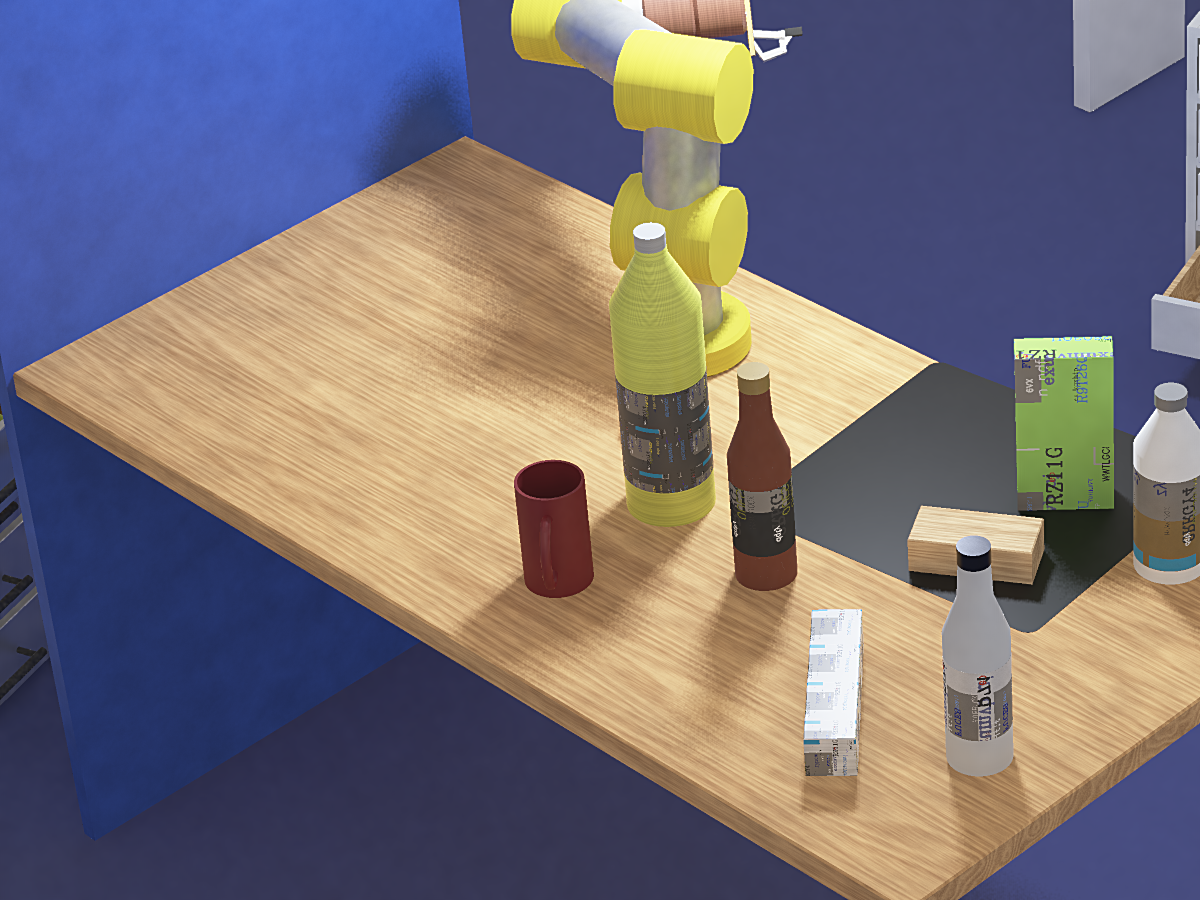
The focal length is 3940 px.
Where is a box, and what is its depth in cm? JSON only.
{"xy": [834, 693], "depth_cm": 353.8}
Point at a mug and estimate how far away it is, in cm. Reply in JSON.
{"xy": [554, 528], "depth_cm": 371.6}
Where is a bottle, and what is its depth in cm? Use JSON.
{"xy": [661, 387], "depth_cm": 375.2}
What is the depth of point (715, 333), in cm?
406.1
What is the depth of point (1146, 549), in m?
3.695
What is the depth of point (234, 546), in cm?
449.9
